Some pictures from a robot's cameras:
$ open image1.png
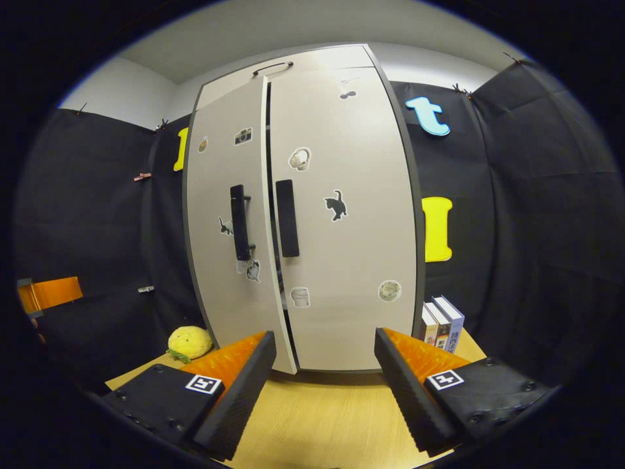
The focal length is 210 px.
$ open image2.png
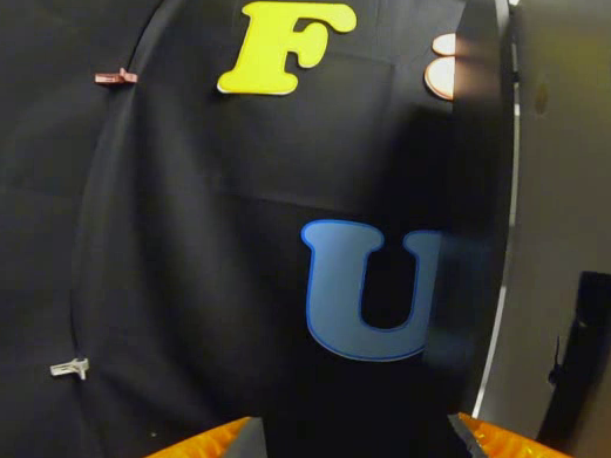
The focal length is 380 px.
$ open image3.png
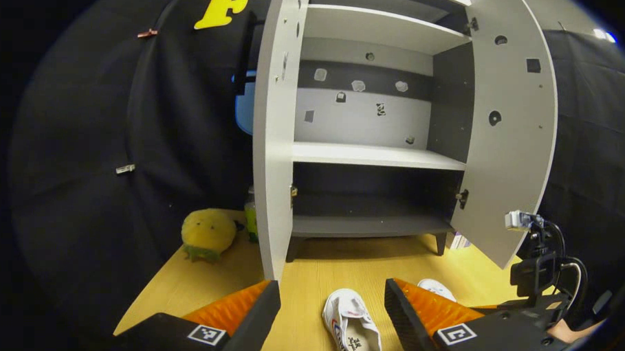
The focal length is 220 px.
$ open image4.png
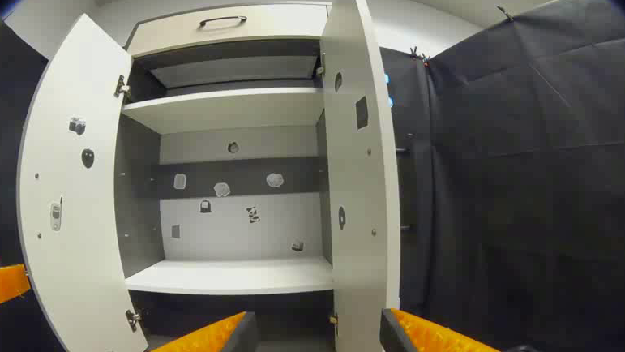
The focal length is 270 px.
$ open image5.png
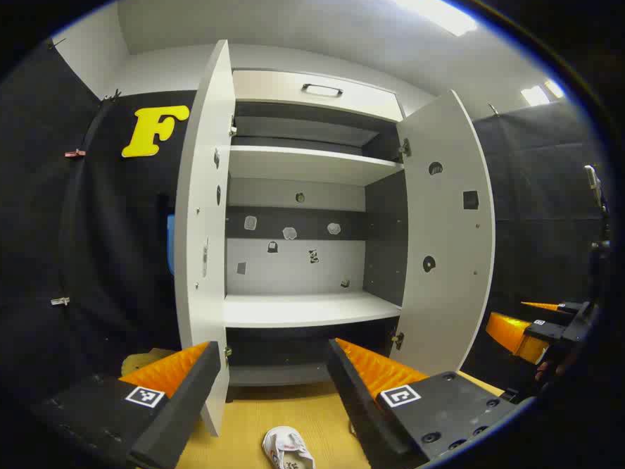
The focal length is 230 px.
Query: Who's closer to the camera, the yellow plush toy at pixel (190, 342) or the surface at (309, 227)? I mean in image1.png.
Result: The surface at (309, 227) is closer.
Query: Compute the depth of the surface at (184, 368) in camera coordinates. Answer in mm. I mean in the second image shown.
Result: Depth: 711 mm.
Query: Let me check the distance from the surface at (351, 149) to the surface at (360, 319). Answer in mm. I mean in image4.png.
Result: Just about 265 mm.
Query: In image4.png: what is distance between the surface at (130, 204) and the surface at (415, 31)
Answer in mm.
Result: Around 1770 mm, point to point.
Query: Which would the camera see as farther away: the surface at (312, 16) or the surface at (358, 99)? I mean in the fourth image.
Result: The surface at (312, 16), it's more distant.
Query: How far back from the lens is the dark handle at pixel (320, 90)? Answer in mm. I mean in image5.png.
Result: Roughly 543 mm from the viewpoint.
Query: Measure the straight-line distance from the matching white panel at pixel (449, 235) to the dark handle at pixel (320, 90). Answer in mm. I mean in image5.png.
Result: roughly 559 mm
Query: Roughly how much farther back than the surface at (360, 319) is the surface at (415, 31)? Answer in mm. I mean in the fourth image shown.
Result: Roughly 1026 mm farther from the camera.
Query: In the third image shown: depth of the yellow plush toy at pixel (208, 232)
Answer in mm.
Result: About 506 mm.
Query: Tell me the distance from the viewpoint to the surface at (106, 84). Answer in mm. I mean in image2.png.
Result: The surface at (106, 84) sits about 709 mm away.
